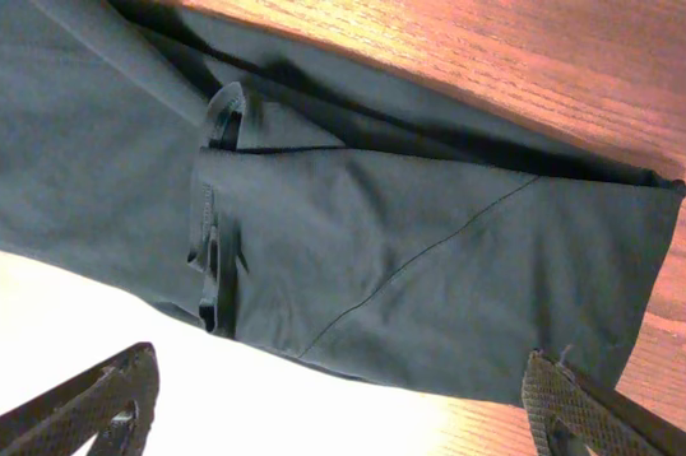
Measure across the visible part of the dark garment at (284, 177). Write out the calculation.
True size ≈ 17.8 cm
Opposite edges: (229, 337), (327, 54)
Size in the image = sqrt((327 - 229)^2 + (337 - 54)^2) = 299 px
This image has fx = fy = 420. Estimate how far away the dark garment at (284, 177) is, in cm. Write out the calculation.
Depth = focal length * true size / size in the image = 420 * 17.8 / 299 = 25.0 cm
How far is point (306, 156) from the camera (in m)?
0.224
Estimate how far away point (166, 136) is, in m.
0.253
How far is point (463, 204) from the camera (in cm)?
23.3
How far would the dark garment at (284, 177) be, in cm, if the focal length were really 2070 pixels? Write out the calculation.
Depth = focal length * true size / size in the image = 2070 * 17.8 / 299 = 123.2 cm
